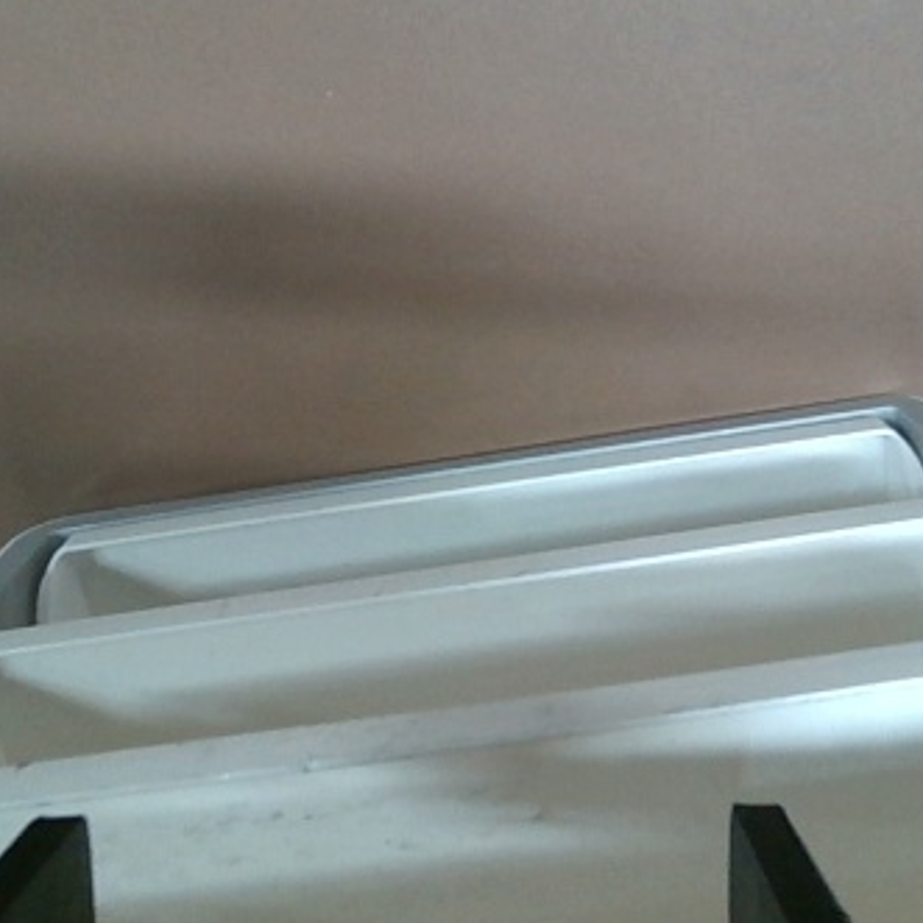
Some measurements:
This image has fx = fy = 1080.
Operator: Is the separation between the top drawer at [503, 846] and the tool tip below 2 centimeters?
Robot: No
